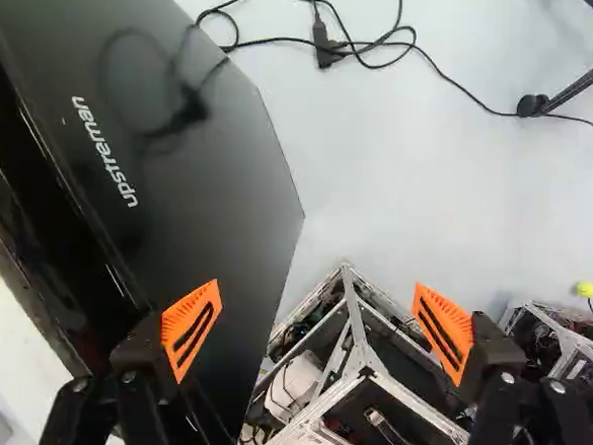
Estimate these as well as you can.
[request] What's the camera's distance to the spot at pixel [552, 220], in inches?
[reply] 33.1 in
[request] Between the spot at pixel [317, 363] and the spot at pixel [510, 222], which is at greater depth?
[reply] The spot at pixel [510, 222]
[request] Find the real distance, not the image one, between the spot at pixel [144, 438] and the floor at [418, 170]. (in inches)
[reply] 37.3 in
